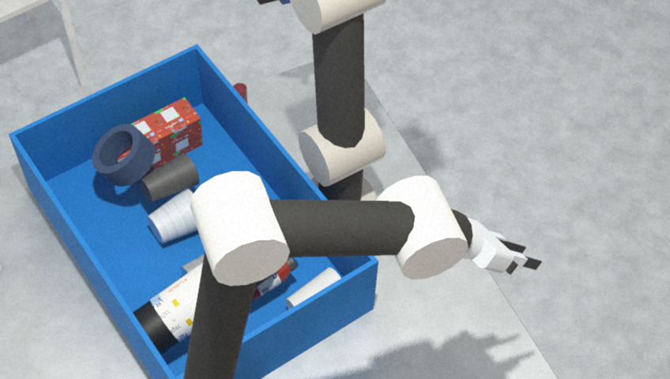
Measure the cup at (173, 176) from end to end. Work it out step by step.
True span ≈ 10.7 cm
Opposite edges: (142, 192), (195, 166)
Span in pixels = √((195 − 142)² + (192 − 166)²) = 59 px
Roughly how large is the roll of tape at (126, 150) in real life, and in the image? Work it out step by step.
True span ≈ 10.2 cm
Opposite edges: (104, 176), (142, 134)
Span in pixels = √((142 − 104)² + (176 − 134)²) = 57 px
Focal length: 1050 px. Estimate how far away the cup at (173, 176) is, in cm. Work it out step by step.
Distance from the camera = focal length × true span ÷ span in pixels = 1050 × 10.7 ÷ 59 = 190.4 cm
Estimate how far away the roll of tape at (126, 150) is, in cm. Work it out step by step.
Distance from the camera = focal length × true span ÷ span in pixels = 1050 × 10.2 ÷ 57 = 187.9 cm
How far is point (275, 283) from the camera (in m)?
1.861
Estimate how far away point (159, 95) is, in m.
2.088
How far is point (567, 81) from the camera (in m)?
3.422
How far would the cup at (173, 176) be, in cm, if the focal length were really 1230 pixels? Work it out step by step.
Distance from the camera = focal length × true span ÷ span in pixels = 1230 × 10.7 ÷ 59 = 223.1 cm
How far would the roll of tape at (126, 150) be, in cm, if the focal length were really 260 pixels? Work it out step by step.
Distance from the camera = focal length × true span ÷ span in pixels = 260 × 10.2 ÷ 57 = 46.5 cm
